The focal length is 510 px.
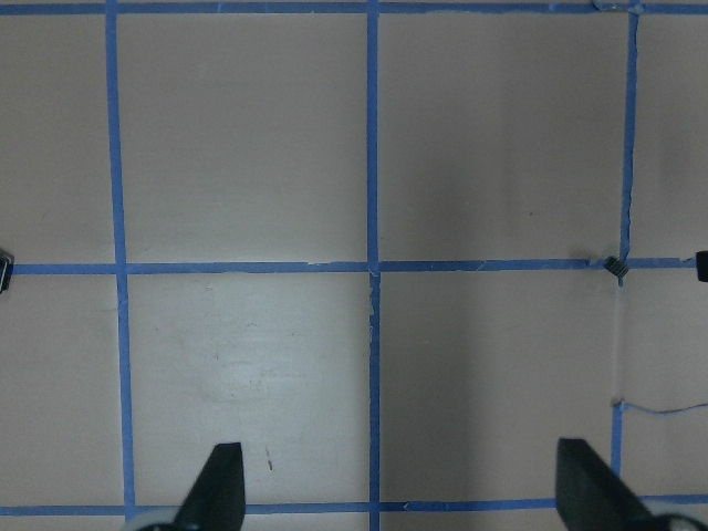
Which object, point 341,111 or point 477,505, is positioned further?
point 477,505

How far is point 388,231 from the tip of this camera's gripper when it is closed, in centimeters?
34.4

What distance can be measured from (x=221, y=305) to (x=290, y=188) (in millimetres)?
130

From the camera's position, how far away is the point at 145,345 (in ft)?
1.623

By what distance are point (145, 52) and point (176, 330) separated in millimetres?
260

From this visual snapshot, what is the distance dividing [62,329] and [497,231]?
0.428m

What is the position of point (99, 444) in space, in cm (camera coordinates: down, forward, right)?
(17.3, 50.1, -25.2)

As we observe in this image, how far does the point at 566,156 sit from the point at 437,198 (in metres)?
0.130

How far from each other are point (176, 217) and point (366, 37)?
0.245 m

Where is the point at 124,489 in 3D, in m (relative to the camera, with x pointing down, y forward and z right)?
(0.219, 0.505, -0.229)

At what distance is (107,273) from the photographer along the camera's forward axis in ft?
1.601

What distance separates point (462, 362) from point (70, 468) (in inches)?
15.72

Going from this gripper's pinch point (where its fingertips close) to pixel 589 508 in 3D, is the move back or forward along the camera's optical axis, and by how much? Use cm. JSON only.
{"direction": "back", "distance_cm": 3.6}

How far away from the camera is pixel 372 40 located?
476mm

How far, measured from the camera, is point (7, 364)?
49.3 cm

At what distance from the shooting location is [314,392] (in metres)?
0.502

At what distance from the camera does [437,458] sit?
0.510 meters

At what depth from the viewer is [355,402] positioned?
0.504 meters

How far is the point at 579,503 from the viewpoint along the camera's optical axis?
0.130 m

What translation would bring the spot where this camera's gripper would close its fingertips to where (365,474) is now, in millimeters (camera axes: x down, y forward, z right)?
(148, 349, -4)

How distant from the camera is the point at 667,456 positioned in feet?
1.691

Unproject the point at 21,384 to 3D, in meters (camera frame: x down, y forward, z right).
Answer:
(0.113, 0.494, -0.324)

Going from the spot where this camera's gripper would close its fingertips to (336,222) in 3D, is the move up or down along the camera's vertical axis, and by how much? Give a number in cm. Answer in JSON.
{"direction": "up", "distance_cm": 10.0}
